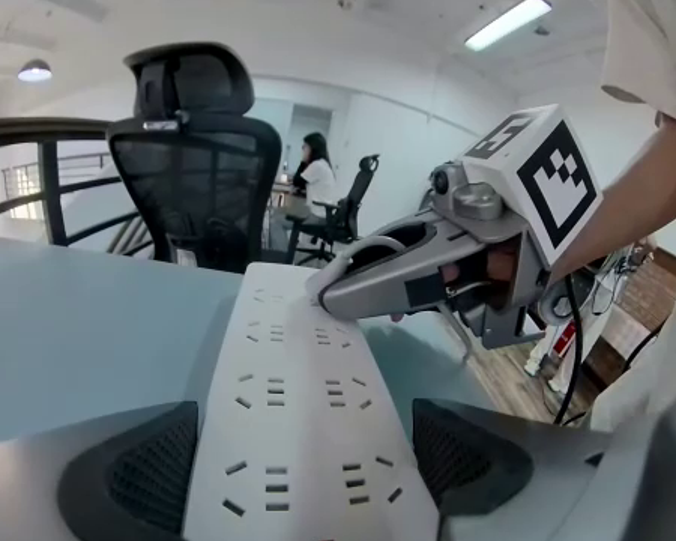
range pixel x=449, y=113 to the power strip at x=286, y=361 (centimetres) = 414.4
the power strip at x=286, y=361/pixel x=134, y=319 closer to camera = power strip at x=286, y=361
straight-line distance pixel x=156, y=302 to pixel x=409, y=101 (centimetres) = 389.1
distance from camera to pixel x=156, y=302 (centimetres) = 16.8
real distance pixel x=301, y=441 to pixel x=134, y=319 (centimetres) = 17.1
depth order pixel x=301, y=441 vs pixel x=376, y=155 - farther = pixel x=376, y=155
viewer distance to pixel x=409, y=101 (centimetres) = 289.2
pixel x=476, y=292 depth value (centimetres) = 15.5
